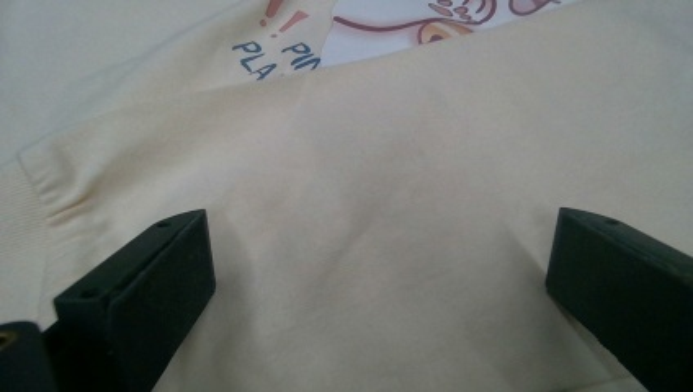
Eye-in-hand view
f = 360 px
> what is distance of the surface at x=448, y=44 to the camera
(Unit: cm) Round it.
16cm.
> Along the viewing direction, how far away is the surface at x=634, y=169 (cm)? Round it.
Depth: 11cm.
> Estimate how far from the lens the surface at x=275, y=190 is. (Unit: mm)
It's roughly 101mm from the lens.
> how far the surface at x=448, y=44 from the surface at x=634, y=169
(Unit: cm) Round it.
Looks like 9cm.
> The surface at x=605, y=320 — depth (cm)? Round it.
Looks like 7cm.
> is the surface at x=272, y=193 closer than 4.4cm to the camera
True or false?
False
